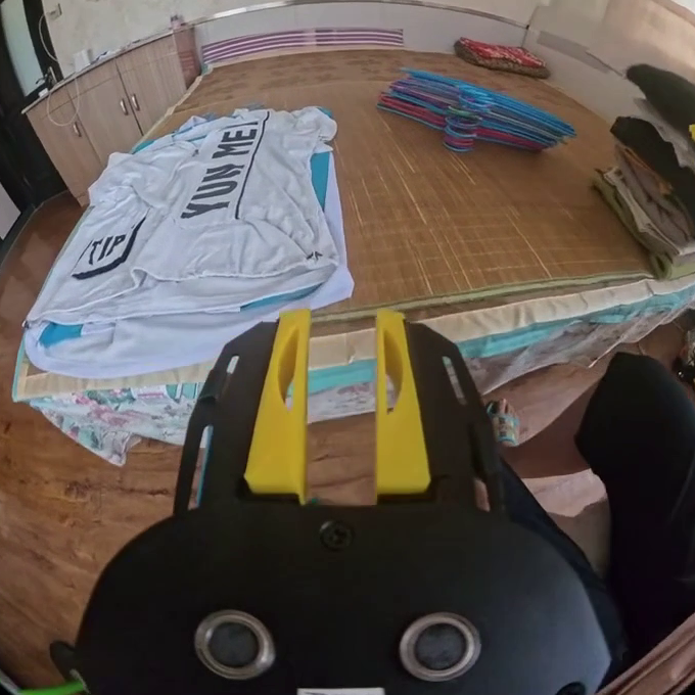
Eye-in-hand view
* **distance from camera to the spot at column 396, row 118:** 0.570 m
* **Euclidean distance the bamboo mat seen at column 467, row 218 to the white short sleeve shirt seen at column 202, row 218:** 0.411 m
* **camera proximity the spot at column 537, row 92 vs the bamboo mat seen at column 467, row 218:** The bamboo mat seen at column 467, row 218
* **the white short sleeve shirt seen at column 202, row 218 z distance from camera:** 0.387 m
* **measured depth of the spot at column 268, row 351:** 0.097 m
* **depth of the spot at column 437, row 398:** 0.083 m
